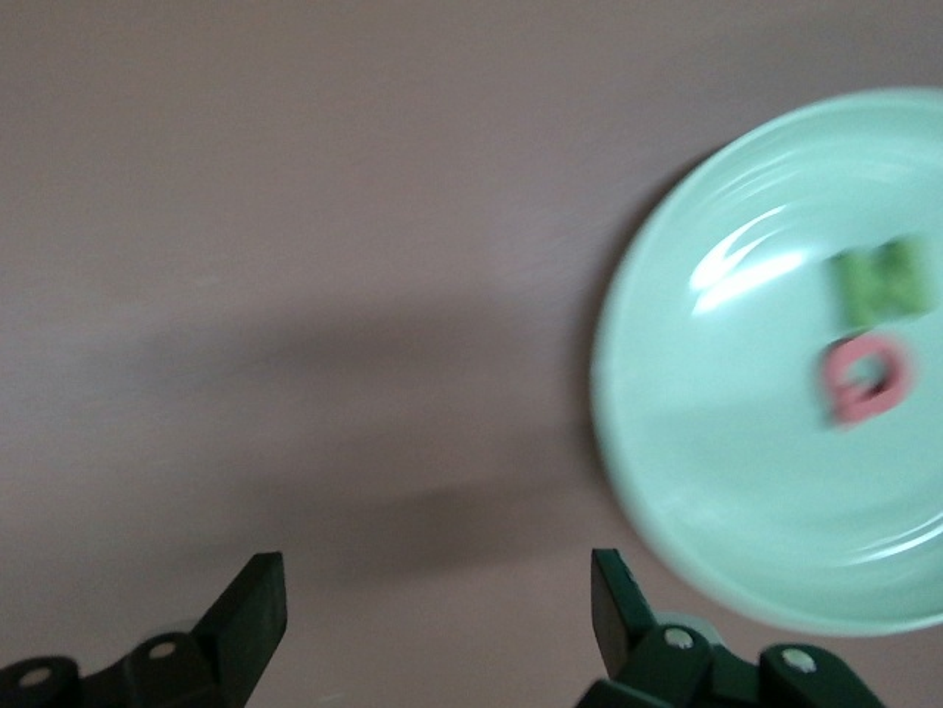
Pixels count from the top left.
- If a pan meant to centre the pink letter seen at [859, 401] went the wrong way, which edge of the view would the pink letter seen at [859, 401] drift toward, left or right?
- right
- If someone wants the gripper to touch the pink letter seen at [859, 401], which way, right or left, should they move it in the camera's view?
- right
